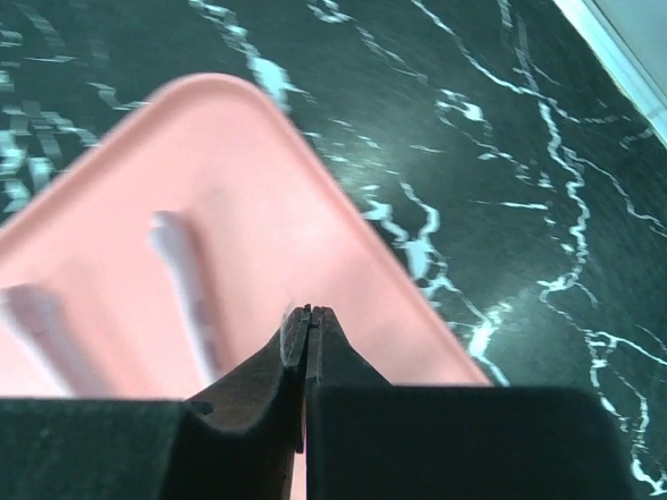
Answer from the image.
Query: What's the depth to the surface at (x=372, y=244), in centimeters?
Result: 20.9 cm
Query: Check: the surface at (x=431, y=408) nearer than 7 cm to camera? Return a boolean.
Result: True
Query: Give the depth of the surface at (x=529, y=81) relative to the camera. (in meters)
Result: 0.203 m
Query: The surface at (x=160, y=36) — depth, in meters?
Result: 0.212 m
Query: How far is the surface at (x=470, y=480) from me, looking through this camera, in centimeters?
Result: 3.0 cm
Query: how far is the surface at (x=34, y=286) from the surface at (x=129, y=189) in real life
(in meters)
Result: 0.062 m
